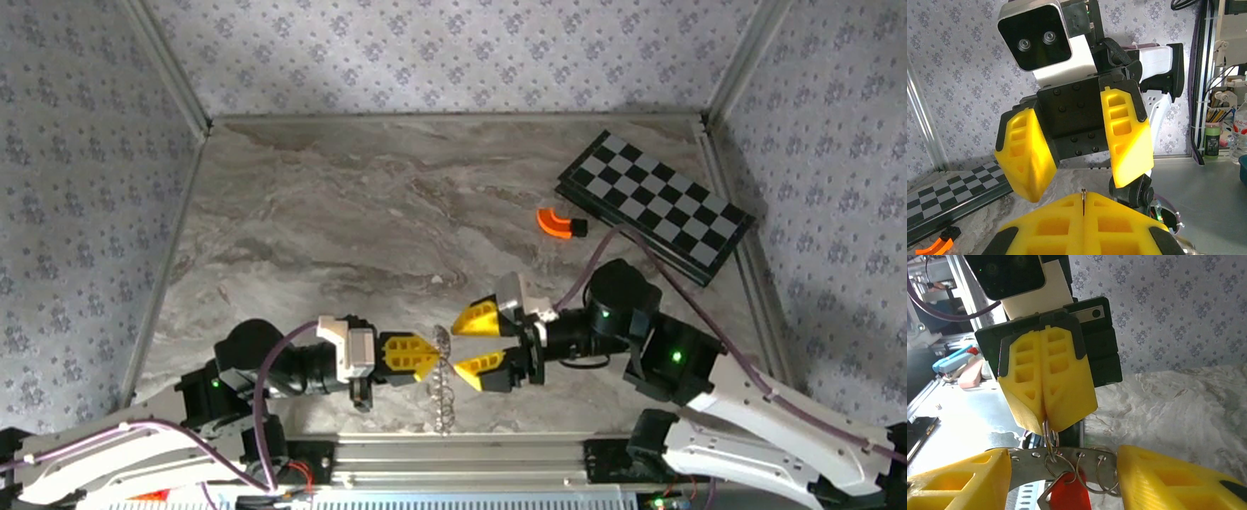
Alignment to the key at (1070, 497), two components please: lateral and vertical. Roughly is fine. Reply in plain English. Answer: The gripper is lined up with the key at (1070, 497) once it moves 0 centimeters right and 4 centimeters down.
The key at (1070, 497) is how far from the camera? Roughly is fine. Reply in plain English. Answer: The key at (1070, 497) lies at roughly 12 centimeters from the camera.
